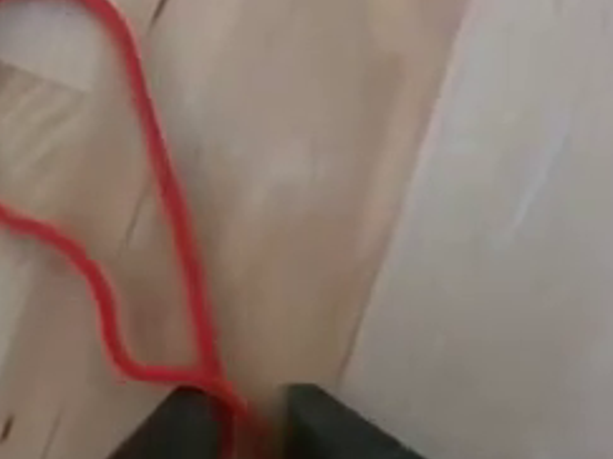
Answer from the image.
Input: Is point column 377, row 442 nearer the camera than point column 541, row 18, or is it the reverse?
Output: Point column 377, row 442, by the look of it.
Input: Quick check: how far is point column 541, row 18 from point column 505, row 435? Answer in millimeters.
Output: The distance is about 53 mm.
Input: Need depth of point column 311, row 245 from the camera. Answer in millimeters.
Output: Its depth is about 104 mm.
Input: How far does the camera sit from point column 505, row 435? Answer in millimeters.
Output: 109 mm, roughly.
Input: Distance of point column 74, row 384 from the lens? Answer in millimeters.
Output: That's 99 mm.
